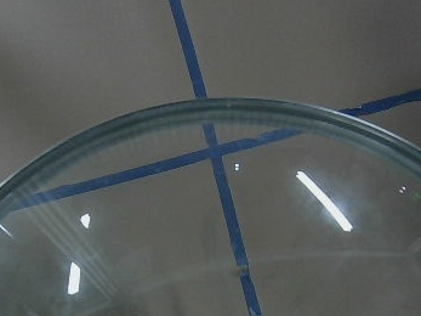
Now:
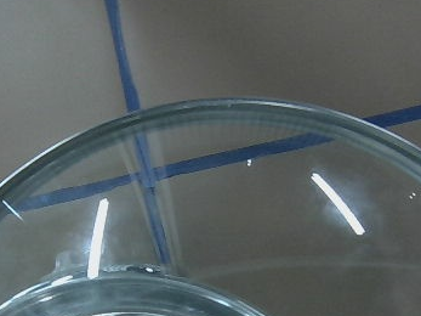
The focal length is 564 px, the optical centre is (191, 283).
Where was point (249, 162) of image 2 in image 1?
[26, 210]
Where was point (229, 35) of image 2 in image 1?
[15, 102]
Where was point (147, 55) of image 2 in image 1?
out of view
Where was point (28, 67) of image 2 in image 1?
out of view
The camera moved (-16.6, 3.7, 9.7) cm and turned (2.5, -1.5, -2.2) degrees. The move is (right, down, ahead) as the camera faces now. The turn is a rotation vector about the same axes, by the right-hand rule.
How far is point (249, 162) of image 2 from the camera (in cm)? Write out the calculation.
Match in image 1: (26, 210)
Lens distortion: small
Without the rotation = (26, 210) rotated by (-2.5, 1.5, 2.2) degrees = (45, 229)
Parallax in x = 45 - 249 = -204 px
Pixels from centre = 45 - 191 = -146 px
Depth = (focal length * move right - pixels from centre * move ahead) / parallax = (564 * (-16.6) - (-146) * 9.7) / (-204) = (-9362.4 - (-1416.2)) / (-204) = -7946.2 / (-204) = 39.0 cm
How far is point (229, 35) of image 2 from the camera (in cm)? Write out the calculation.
Match in image 1: (15, 102)
Lens distortion: small
Without the rotation = (15, 102) rotated by (-2.5, 1.5, 2.2) degrees = (40, 124)
Parallax in x = 40 - 229 = -189 px
Pixels from centre = 40 - 191 = -151 px
Depth = (focal length * move right - pixels from centre * move ahead) / parallax = (564 * (-16.6) - (-151) * 9.7) / (-189) = (-9362.4 - (-1464.7)) / (-189) = -7897.7 / (-189) = 41.8 cm
